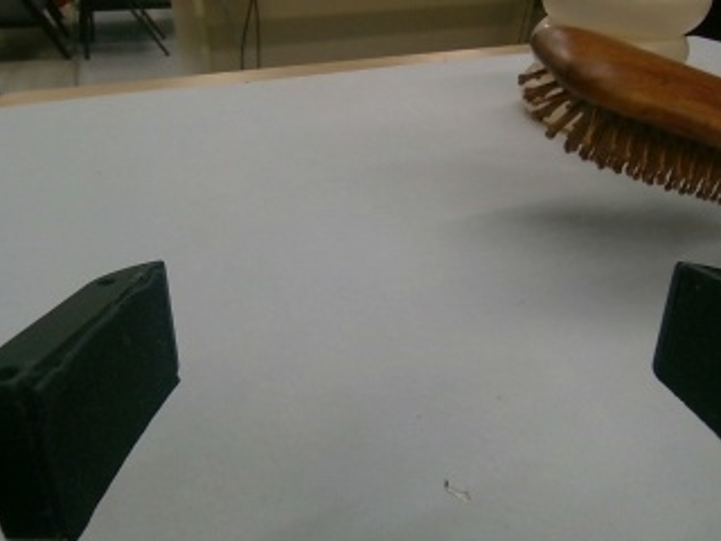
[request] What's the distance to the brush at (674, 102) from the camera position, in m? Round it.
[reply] The depth is 0.18 m.
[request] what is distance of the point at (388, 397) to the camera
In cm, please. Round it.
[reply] I'd say 16 cm.
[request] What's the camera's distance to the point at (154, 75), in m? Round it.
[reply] Approximately 2.60 m.
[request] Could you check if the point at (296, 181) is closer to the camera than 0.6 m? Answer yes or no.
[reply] Yes.
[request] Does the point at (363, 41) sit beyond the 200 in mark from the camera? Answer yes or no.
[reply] No.
